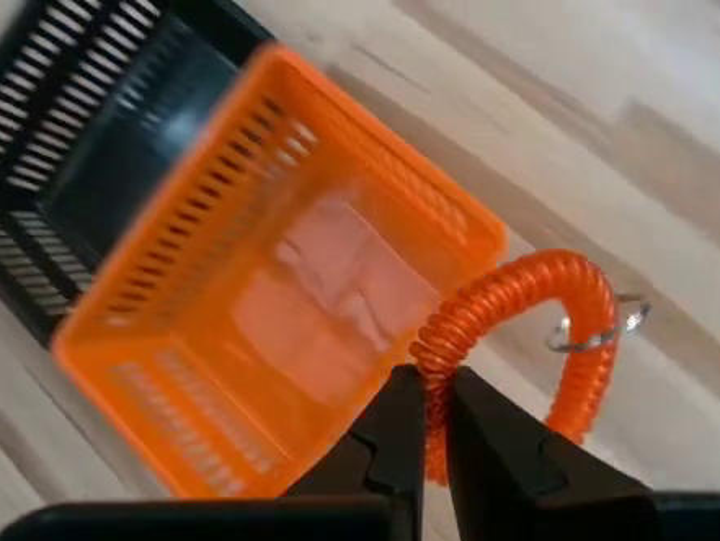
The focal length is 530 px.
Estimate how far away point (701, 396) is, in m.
0.202
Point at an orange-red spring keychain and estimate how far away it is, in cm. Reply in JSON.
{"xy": [554, 275], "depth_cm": 10.1}
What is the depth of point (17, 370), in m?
0.286
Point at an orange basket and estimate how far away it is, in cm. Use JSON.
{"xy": [307, 237], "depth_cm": 24.0}
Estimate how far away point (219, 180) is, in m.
0.210
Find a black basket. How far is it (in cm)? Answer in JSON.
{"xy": [105, 80], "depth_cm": 26.1}
